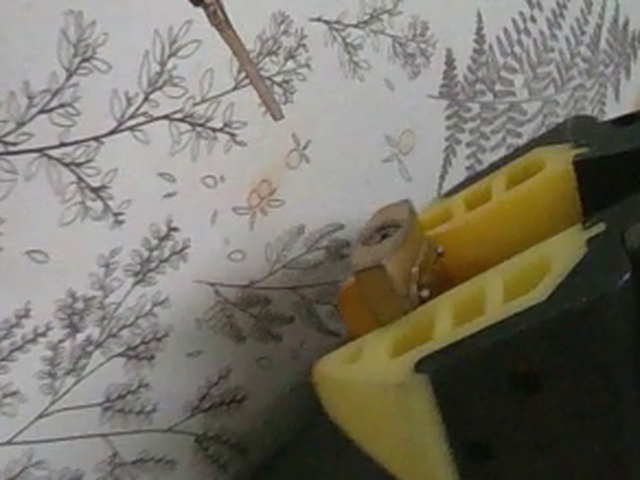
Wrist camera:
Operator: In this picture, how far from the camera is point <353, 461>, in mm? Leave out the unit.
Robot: 224
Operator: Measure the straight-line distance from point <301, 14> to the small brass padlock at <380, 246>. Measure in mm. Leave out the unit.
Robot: 75
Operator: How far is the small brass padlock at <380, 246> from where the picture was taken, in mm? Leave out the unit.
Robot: 175
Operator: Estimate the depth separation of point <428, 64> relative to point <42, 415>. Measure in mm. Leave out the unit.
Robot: 86
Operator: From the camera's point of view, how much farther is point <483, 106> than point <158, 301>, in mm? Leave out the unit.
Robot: 98
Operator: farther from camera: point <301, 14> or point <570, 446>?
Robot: point <301, 14>
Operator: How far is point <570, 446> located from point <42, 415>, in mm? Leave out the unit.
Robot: 109
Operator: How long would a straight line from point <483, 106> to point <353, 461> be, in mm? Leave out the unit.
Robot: 136
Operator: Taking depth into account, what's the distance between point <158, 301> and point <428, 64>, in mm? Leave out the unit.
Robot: 118
